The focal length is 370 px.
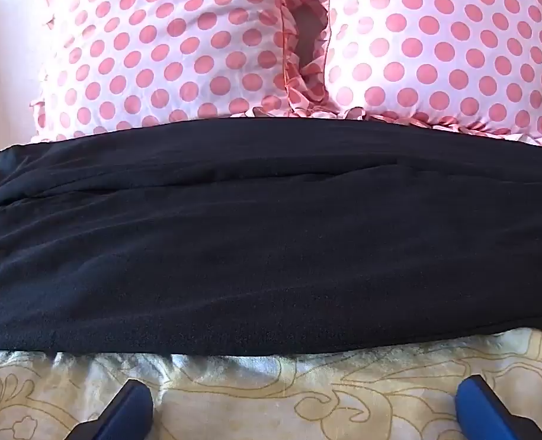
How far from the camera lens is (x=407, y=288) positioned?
135 millimetres

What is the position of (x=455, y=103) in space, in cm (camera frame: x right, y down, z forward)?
(24.6, -17.0, 44.2)

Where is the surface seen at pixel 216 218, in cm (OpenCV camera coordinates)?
(-3.3, -0.1, 22.2)

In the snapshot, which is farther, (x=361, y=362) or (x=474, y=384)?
(x=361, y=362)

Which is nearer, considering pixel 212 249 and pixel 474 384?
pixel 474 384

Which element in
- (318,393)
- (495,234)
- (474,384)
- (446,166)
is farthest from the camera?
(446,166)

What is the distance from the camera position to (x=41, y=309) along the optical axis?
0.498 ft

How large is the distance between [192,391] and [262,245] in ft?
0.311

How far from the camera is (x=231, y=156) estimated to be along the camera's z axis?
306 mm

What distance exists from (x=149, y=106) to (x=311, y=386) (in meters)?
0.490

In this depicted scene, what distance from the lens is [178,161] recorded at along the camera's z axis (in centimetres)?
30.9

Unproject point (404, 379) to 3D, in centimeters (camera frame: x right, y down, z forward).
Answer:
(4.4, 5.1, 10.6)

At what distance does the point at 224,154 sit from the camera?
313 millimetres

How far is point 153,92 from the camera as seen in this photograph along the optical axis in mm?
495

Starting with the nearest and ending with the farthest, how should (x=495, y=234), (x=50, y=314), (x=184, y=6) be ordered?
1. (x=50, y=314)
2. (x=495, y=234)
3. (x=184, y=6)

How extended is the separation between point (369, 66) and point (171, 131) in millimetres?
275

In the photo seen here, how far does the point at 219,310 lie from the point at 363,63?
0.441 metres

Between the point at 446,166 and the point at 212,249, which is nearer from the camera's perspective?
the point at 212,249

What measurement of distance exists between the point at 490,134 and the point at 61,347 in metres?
0.536

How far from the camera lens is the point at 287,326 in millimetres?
127

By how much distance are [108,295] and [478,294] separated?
16.1cm

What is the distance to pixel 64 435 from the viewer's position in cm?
9.4

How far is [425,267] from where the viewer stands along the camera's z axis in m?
0.147
